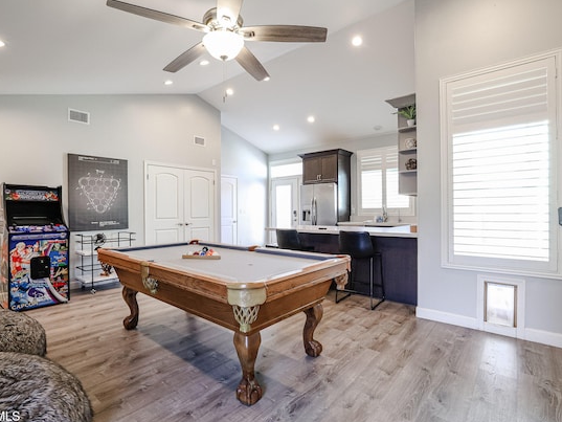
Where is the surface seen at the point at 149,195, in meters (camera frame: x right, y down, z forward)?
(-2.34, -0.28, 5.43)

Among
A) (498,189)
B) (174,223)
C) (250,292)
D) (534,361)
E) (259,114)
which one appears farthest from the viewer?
(259,114)

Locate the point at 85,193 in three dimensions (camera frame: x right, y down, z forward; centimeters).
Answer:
(-295, -27, 461)

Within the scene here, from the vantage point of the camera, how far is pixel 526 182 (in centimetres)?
271

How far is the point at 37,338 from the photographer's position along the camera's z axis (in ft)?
6.06

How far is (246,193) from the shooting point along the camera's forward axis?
328 inches

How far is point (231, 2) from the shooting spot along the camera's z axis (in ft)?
7.07

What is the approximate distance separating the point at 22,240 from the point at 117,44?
8.16 ft

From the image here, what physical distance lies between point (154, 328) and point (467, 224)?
3.25 m

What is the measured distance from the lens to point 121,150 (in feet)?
16.6

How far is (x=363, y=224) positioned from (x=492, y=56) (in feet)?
13.0

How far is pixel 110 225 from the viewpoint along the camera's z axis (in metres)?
4.89

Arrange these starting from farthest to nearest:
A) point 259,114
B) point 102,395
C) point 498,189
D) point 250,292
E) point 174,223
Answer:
1. point 259,114
2. point 174,223
3. point 498,189
4. point 102,395
5. point 250,292

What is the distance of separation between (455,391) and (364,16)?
411cm

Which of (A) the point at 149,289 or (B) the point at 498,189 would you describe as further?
(B) the point at 498,189

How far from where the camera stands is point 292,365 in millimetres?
2291

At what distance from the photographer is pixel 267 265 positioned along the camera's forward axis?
222 cm

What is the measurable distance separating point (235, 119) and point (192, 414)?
21.2 feet

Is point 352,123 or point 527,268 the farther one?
point 352,123

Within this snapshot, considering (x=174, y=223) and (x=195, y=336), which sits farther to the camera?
(x=174, y=223)

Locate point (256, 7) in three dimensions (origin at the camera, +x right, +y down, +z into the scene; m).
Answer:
(-0.26, -2.20, 3.35)

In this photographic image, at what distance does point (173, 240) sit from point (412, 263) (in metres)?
4.17

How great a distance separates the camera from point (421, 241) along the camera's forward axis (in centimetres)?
329
